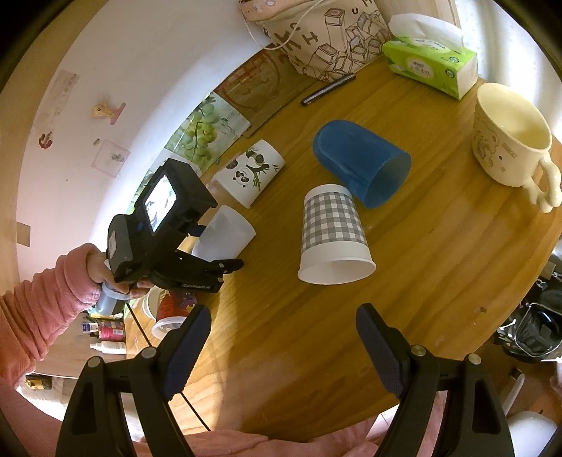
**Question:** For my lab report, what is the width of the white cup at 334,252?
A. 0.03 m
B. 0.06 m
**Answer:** B.

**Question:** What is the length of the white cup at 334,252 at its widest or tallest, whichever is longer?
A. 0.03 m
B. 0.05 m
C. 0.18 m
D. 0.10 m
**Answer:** D.

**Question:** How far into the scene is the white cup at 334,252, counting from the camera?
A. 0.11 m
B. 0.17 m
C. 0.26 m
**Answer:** B.

